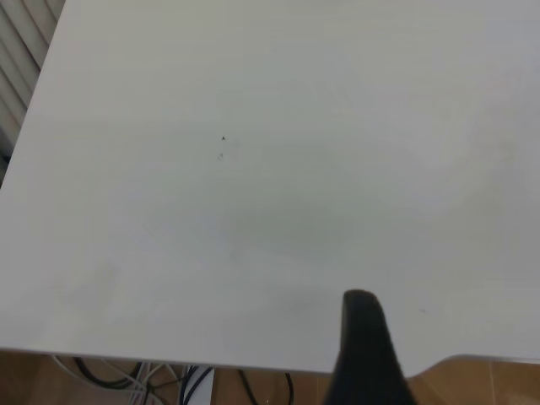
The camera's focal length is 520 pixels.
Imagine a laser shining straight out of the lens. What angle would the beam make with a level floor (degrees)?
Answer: about 63 deg
